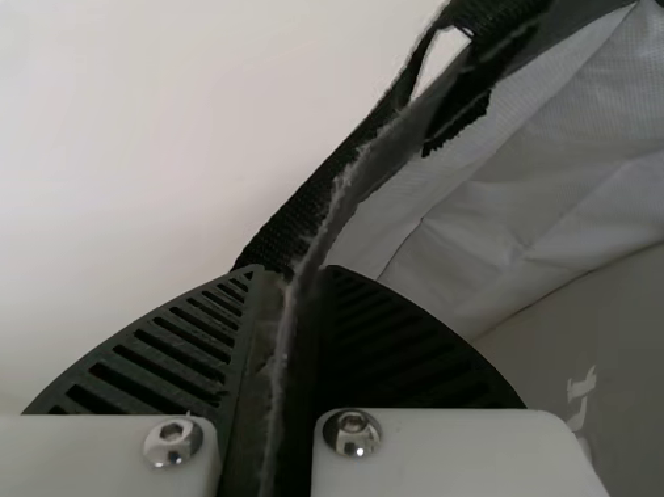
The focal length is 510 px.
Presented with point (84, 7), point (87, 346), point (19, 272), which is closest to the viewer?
point (84, 7)

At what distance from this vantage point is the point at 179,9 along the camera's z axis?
0.323 m

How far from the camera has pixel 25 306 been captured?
528 millimetres

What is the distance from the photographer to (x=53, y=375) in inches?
25.69

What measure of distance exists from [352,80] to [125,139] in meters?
0.181

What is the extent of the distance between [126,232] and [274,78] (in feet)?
0.686

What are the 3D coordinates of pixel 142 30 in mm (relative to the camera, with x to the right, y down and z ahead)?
(-124, -142, 328)

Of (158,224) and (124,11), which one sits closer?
(124,11)

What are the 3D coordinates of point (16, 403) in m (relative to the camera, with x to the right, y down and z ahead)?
(-0.424, 0.208, 0.684)

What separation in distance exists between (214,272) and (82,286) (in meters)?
0.134

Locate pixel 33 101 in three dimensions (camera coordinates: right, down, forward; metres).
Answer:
(-0.209, -0.103, 0.351)

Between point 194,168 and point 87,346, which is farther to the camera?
point 87,346

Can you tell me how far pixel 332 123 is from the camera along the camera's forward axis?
0.420 metres

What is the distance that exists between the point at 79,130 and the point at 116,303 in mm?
237

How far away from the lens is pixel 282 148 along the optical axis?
0.429m

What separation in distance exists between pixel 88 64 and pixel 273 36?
0.127m

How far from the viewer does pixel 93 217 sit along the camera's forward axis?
447mm

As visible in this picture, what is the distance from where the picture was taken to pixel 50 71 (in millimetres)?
337

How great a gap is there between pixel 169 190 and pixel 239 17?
0.168m

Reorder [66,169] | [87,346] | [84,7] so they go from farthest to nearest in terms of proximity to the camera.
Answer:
[87,346] > [66,169] > [84,7]

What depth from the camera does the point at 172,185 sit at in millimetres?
437

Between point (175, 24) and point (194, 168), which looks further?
point (194, 168)

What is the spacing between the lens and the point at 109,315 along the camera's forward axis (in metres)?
0.569
